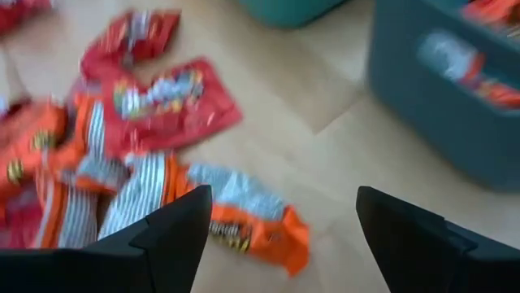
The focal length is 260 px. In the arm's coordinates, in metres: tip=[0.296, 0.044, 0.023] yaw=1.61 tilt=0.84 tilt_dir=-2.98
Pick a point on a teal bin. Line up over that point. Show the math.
Teal bin: at (282, 13)
Spot straight below the gripper: (288, 202)
Error right in the picture ≈ 0.002 m
Error up in the picture ≈ 0.141 m
Picture right, in the arm's axes = (cos(yaw), sin(yaw)) = (cos(1.61), sin(1.61)) = (-0.039, 0.999)
Picture up, in the arm's axes = (-sin(yaw), cos(yaw)) = (-0.999, -0.039)
Move = error right · picture right + error up · picture up = 0.002 · (-0.039, 0.999) + 0.141 · (-0.999, -0.039) = (-0.141, -0.004) m
New position = tip + move = (0.296, 0.044) + (-0.141, -0.004) = (0.155, 0.040) m
Length of the move = √((-0.141)² + (-0.004)²) = 0.141 m
Lined up before the move (within 0.02 m)? 0.141 ≥ 0.02, so no
